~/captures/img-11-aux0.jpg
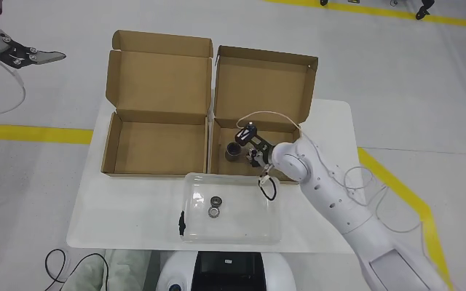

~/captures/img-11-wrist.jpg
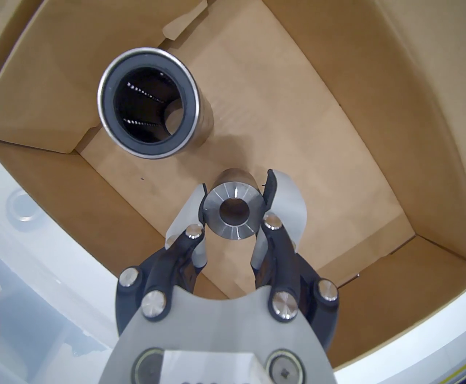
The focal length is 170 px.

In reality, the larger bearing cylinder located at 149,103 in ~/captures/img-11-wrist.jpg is 1.9 inches wide.
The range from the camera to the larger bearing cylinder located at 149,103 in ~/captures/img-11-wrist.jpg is 4.4 inches.
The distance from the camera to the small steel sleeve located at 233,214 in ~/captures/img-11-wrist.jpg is 4.3 inches.
